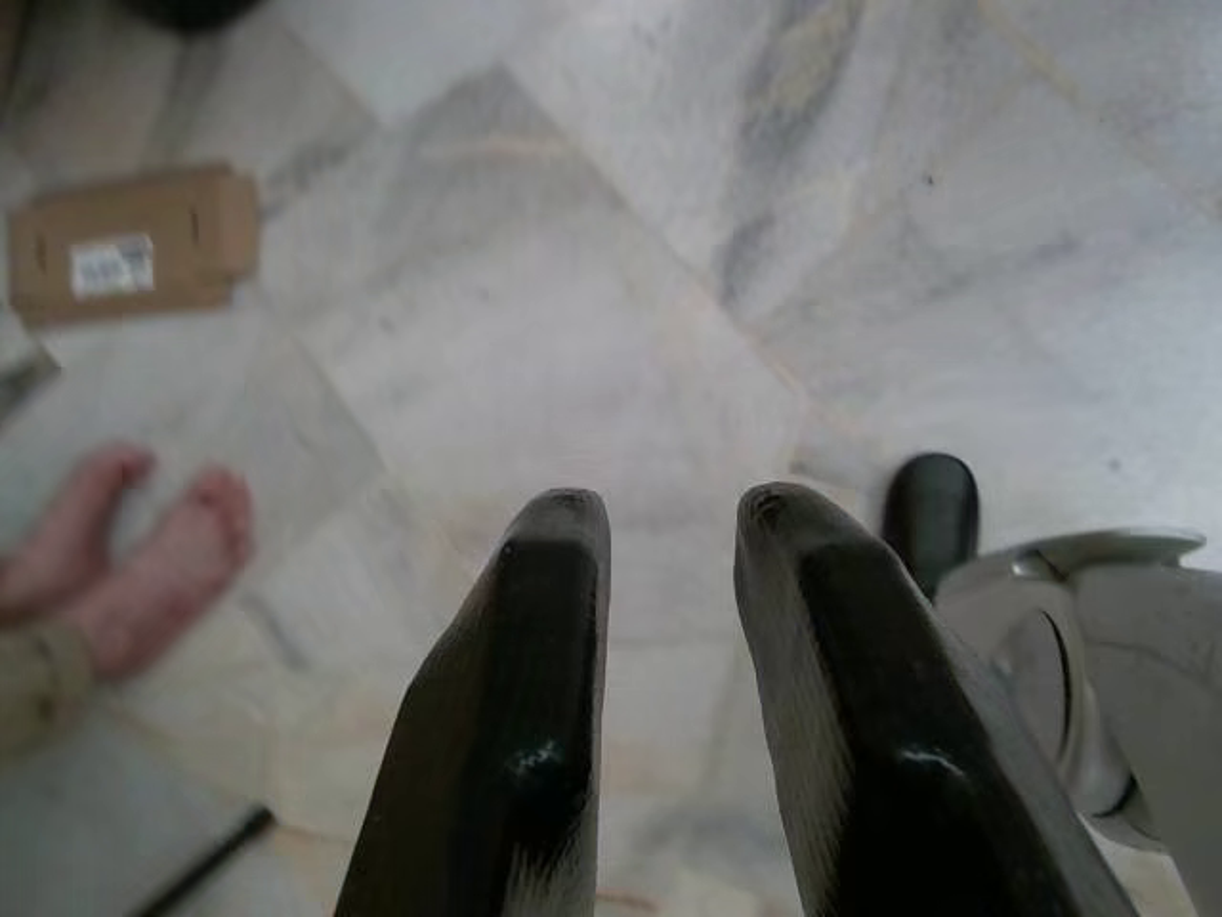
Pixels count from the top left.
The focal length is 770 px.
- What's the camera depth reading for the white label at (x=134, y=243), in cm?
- The camera is 81.3 centimetres from the white label at (x=134, y=243).
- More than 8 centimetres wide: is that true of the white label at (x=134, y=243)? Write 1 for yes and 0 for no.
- 0
